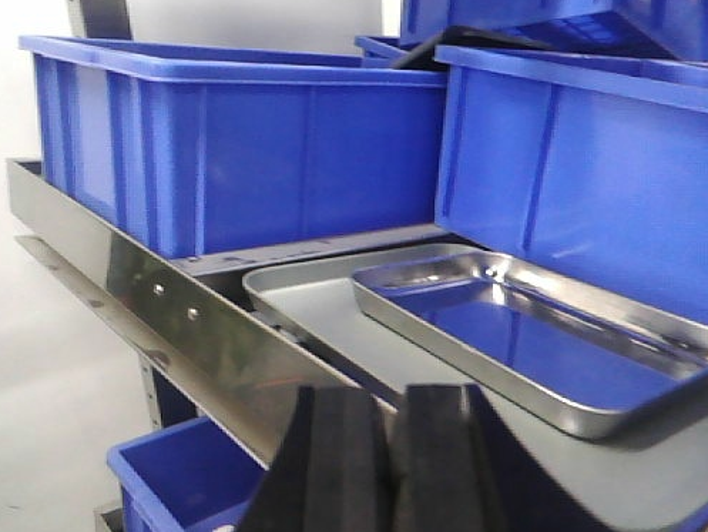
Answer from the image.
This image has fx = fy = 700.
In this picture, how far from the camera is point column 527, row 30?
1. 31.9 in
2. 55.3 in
1.
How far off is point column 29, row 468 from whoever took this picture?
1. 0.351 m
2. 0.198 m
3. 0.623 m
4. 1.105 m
4.
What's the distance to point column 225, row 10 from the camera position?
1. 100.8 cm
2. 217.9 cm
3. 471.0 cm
1.
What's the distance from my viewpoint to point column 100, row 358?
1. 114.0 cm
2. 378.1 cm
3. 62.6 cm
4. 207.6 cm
1.
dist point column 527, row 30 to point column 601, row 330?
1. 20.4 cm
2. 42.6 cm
2.
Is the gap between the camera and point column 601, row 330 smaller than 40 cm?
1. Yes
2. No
2.
